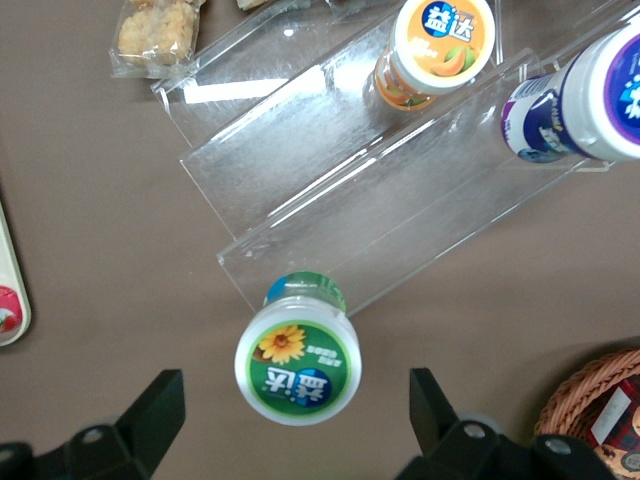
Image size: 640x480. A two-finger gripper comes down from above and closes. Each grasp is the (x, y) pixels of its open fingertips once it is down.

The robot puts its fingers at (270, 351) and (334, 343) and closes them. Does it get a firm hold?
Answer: No

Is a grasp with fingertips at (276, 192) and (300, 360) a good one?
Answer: No

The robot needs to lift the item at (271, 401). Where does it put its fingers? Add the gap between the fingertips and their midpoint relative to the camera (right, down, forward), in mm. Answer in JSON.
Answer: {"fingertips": [[225, 331], [377, 350]], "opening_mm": 77, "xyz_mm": [-12, 51, 194]}

